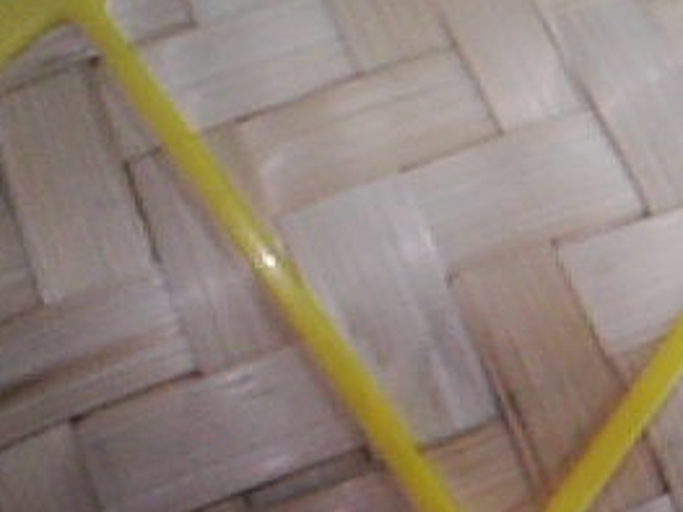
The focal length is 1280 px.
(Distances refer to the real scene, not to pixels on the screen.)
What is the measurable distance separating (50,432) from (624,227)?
0.080m

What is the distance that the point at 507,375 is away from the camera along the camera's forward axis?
0.530ft

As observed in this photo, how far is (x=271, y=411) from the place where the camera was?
16.2 cm

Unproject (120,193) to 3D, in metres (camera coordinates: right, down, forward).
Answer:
(-0.029, -0.008, 0.174)

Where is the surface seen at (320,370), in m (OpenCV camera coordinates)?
(-0.003, 0.015, 0.162)

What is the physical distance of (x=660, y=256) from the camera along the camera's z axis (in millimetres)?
167

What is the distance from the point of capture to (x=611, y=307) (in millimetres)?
165

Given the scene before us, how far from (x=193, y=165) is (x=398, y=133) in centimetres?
2.8

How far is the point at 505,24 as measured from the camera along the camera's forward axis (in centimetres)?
17.8

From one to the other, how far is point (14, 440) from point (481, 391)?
6.1 cm

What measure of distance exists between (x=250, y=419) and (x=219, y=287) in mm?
18

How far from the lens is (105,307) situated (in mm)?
170

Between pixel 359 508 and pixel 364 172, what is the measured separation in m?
0.044

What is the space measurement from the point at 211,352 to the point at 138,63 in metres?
0.042

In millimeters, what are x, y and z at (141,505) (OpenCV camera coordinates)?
(-25, 32, 163)

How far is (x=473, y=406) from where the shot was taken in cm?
16.0

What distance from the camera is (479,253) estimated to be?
6.55 inches

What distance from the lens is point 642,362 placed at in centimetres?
16.3
